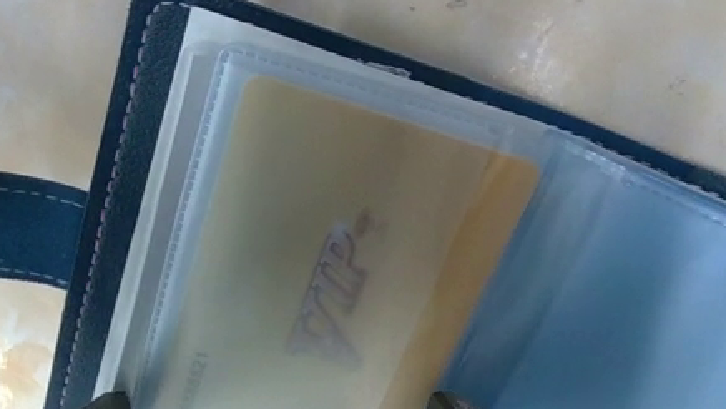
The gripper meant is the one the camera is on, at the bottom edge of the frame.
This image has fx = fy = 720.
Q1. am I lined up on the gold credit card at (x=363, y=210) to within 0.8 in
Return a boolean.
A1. False

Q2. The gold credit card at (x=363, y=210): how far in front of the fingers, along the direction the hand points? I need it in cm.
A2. 1.5 cm

